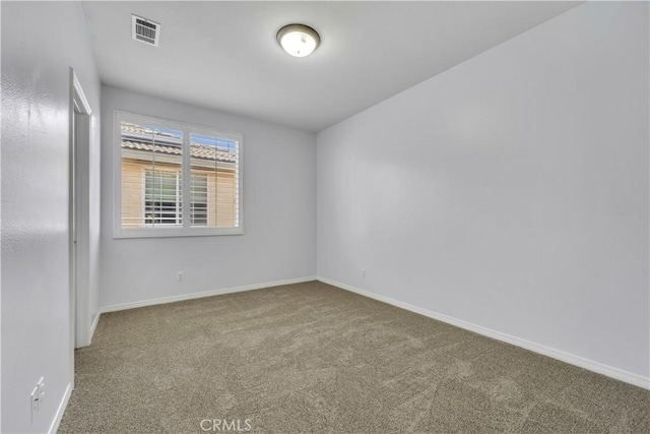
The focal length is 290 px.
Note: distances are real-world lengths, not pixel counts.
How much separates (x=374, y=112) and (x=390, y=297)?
2604 millimetres

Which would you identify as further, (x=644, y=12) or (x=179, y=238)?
(x=179, y=238)

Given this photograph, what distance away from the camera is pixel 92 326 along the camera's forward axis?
2867mm

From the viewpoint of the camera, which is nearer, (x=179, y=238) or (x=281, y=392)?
(x=281, y=392)

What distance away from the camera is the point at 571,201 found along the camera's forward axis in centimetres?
227

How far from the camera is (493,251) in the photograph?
276 cm

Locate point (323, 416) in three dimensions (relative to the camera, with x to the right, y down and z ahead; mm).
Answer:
(-9, 1172, 1681)

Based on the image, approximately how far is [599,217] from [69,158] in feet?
12.4

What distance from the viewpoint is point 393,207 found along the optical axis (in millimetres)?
3795

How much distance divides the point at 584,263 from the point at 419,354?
146cm

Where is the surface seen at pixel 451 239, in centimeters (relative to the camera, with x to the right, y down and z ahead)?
(138, 24, 312)

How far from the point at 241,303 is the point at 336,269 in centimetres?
168

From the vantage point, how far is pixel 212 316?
333 cm

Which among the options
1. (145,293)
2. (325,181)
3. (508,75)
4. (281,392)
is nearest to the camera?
(281,392)

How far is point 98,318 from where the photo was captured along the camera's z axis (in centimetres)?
317

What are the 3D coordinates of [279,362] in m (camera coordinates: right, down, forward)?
(-0.36, 1.17, 2.30)

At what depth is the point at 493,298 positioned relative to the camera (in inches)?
109

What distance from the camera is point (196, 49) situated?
108 inches

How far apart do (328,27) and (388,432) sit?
2957mm

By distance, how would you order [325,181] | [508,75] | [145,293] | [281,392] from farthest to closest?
[325,181], [145,293], [508,75], [281,392]

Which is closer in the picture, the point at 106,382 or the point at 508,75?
the point at 106,382

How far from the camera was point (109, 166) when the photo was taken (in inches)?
136

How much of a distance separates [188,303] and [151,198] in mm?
1461
